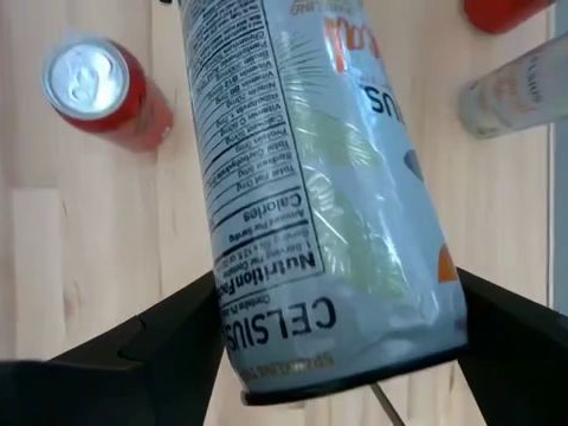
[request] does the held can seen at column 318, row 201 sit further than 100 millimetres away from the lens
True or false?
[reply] false
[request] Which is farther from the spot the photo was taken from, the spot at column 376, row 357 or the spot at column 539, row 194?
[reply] the spot at column 539, row 194
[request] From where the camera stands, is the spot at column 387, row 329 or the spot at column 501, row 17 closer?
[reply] the spot at column 387, row 329
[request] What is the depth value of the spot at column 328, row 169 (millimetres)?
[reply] ~80 millimetres
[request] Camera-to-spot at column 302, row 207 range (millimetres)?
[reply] ~79 millimetres
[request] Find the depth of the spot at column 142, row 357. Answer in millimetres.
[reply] ~61 millimetres
